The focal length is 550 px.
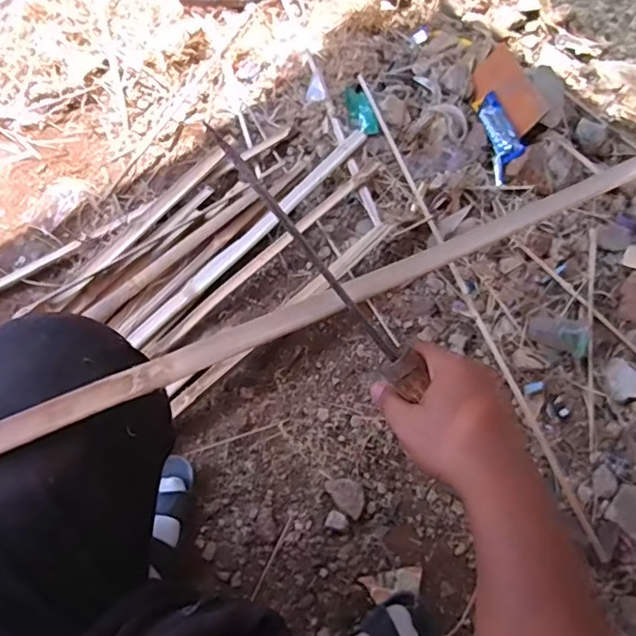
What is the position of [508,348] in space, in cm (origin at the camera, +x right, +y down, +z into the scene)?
(31.9, 5.1, 92.0)

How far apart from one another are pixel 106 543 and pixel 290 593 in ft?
1.287

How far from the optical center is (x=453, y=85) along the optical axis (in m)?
1.105

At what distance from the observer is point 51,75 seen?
3.606 feet

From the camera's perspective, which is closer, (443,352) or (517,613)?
(517,613)

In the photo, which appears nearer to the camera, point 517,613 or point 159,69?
point 517,613

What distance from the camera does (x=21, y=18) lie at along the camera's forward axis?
1096 millimetres

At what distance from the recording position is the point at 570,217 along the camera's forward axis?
1012 mm

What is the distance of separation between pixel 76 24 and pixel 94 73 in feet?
0.366

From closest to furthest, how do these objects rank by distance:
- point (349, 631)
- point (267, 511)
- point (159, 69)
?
point (349, 631), point (267, 511), point (159, 69)

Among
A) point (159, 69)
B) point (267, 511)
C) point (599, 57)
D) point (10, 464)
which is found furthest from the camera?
point (599, 57)

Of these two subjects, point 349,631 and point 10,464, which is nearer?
point 10,464

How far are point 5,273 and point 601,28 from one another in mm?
1369

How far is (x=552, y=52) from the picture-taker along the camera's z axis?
1.248 metres

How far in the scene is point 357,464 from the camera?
0.820 m

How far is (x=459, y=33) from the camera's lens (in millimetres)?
1226

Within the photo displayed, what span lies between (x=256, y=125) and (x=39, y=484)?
0.873 m

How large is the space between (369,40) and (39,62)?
672mm

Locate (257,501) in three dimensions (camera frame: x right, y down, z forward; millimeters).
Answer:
(-86, 260, 779)

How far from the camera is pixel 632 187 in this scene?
1087mm

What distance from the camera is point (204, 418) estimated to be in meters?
0.828

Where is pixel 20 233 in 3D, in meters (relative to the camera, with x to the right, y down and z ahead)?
(-0.515, -0.146, 0.951)

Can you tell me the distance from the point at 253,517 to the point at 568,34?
128.9 cm
